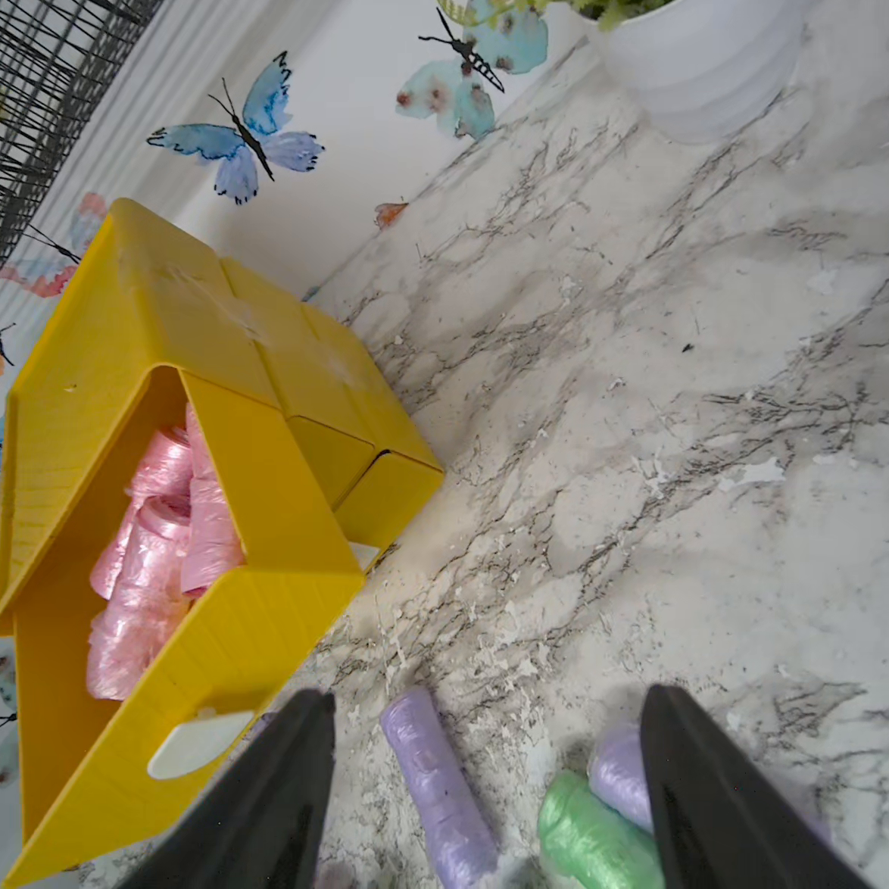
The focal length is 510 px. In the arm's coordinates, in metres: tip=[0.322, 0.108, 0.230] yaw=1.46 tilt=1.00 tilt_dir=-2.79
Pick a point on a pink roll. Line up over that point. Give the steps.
Pink roll: at (145, 612)
Spot straight below the gripper: (725, 680)
Error right in the picture ≈ -0.248 m
Error up in the picture ≈ 0.029 m
Picture right, in the arm's axes = (cos(yaw), sin(yaw)) = (cos(1.46), sin(1.46)) = (0.111, 0.994)
Picture up, in the arm's axes = (-sin(yaw), cos(yaw)) = (-0.994, 0.111)
Move = error right × picture right + error up × picture up = -0.248 × (0.111, 0.994) + 0.029 × (-0.994, 0.111) = (-0.056, -0.243) m
Goal = tip + move = (0.322, 0.108) + (-0.056, -0.243) = (0.266, -0.135) m
Distance to move = √((-0.056)² + (-0.243)²) = 0.249 m
Lined up to begin with (within 0.02 m)? 0.249 ≥ 0.02, so no
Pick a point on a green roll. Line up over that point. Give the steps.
Green roll: at (594, 846)
Spot straight below the gripper: (725, 680)
Error right in the picture ≈ -0.066 m
Error up in the picture ≈ -0.072 m
Picture right, in the arm's axes = (cos(yaw), sin(yaw)) = (cos(1.46), sin(1.46)) = (0.111, 0.994)
Picture up, in the arm's axes = (-sin(yaw), cos(yaw)) = (-0.994, 0.111)
Move = error right × picture right + error up × picture up = -0.066 × (0.111, 0.994) + (-0.072) × (-0.994, 0.111) = (0.064, -0.074) m
Goal = tip + move = (0.322, 0.108) + (0.064, -0.074) = (0.386, 0.034) m
Distance to move = √(0.064² + (-0.074)²) = 0.098 m
Lined up to begin with (within 0.02 m)? 0.098 ≥ 0.02, so no
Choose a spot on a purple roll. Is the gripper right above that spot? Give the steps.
Purple roll: at (457, 834)
Spot straight below the gripper: (725, 680)
Error right in the picture ≈ -0.153 m
Error up in the picture ≈ -0.080 m
Picture right, in the arm's axes = (cos(yaw), sin(yaw)) = (cos(1.46), sin(1.46)) = (0.111, 0.994)
Picture up, in the arm's axes = (-sin(yaw), cos(yaw)) = (-0.994, 0.111)
Move = error right × picture right + error up × picture up = -0.153 × (0.111, 0.994) + (-0.080) × (-0.994, 0.111) = (0.063, -0.161) m
Goal = tip + move = (0.322, 0.108) + (0.063, -0.161) = (0.385, -0.053) m
Distance to move = √(0.063² + (-0.161)²) = 0.173 m
Lined up (within 0.02 m)? 0.173 ≥ 0.02, so no
